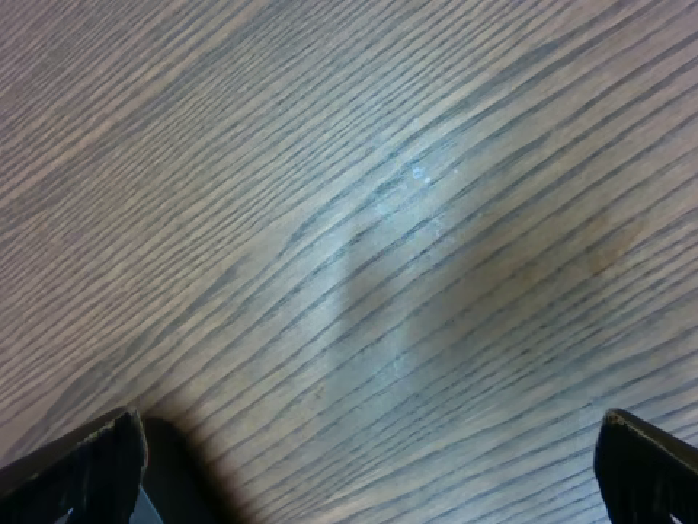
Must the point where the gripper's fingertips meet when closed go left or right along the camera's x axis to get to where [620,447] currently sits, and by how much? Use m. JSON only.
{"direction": "right", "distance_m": 0.046}

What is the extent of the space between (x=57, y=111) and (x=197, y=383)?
0.152 m

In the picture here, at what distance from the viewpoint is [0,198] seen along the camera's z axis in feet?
0.821

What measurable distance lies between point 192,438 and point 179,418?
12 mm

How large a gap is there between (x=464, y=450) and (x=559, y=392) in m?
0.050

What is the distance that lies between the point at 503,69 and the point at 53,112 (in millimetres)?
216

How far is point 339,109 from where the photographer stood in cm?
20.8

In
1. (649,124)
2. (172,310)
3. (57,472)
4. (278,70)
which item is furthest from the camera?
(172,310)

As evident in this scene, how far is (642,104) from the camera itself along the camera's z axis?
18.2 centimetres

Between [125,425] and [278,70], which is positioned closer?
[125,425]

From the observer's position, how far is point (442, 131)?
0.653ft

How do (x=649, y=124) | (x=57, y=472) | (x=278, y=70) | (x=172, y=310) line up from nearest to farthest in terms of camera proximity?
(x=57, y=472)
(x=649, y=124)
(x=278, y=70)
(x=172, y=310)

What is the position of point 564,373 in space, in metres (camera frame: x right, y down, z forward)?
(0.093, 0.048, 0.198)

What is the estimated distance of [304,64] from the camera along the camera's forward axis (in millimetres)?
209

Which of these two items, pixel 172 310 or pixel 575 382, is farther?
pixel 172 310

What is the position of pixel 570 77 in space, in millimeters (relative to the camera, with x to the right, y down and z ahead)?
(90, -75, 186)

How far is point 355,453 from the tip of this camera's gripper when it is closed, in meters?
0.140

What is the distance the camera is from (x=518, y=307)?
0.200 meters

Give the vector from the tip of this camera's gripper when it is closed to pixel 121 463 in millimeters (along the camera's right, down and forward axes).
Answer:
(-46, 3, -6)

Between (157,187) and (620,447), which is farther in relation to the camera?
(157,187)

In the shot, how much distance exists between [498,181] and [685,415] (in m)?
0.125

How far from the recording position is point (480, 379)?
8.14 inches

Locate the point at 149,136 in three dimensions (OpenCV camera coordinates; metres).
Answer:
(-0.095, -0.060, 0.229)

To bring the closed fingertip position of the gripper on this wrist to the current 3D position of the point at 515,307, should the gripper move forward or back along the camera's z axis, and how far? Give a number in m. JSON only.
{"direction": "forward", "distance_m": 0.105}

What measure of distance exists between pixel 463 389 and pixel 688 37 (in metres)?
0.168

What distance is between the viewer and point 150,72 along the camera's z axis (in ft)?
0.738

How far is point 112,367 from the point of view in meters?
0.247
